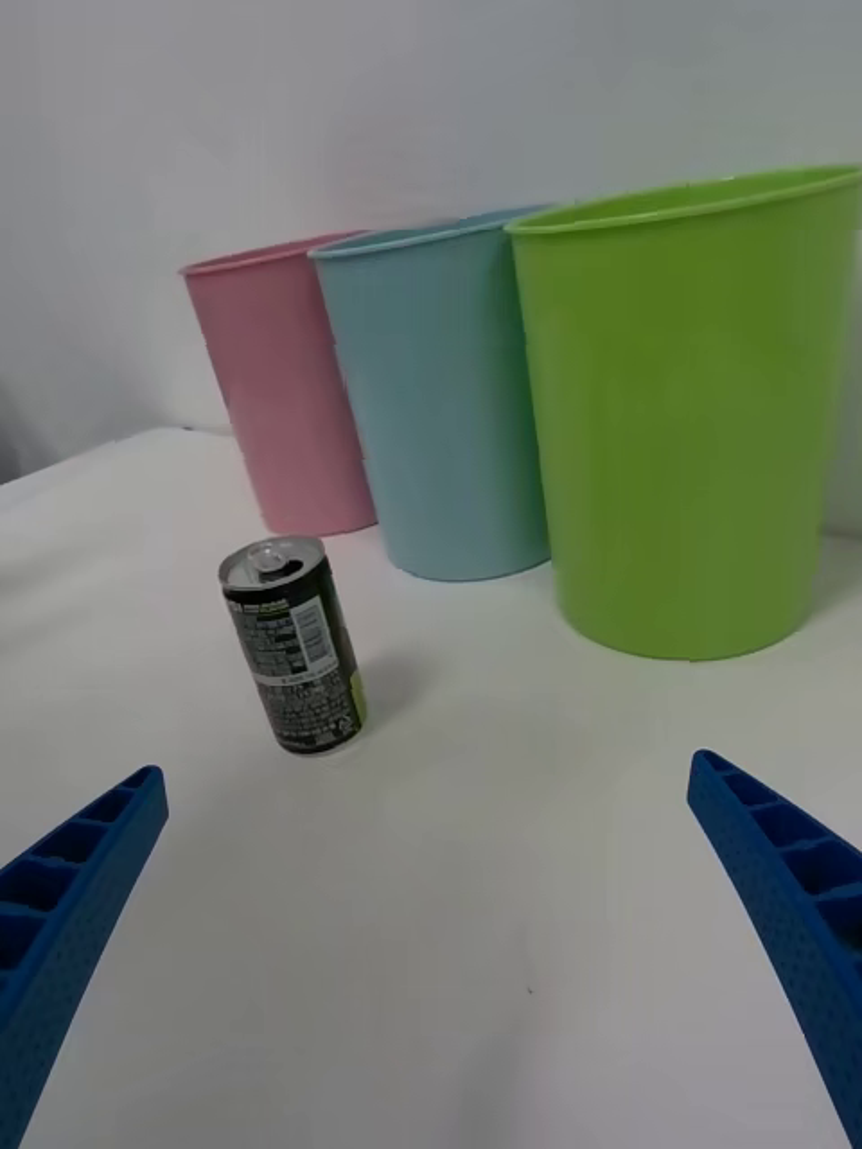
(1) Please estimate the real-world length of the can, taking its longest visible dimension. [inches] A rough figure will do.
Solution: 4 inches
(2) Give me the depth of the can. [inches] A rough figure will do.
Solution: 13 inches
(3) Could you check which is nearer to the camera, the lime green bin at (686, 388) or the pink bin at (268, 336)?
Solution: the lime green bin
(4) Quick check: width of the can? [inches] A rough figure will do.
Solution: 2 inches
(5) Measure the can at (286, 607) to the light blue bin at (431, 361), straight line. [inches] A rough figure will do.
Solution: 7 inches
